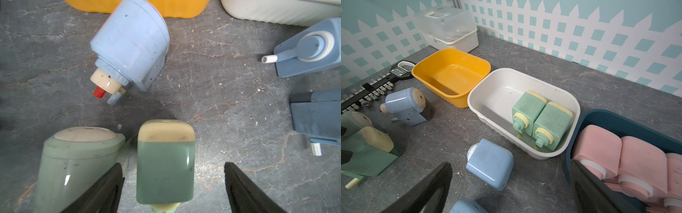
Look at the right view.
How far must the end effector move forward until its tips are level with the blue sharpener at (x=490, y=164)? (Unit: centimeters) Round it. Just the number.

7

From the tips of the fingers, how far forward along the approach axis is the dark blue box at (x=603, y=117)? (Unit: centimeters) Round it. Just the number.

15

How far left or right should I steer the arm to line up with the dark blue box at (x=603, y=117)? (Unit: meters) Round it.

right 0.20

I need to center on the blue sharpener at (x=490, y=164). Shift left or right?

left

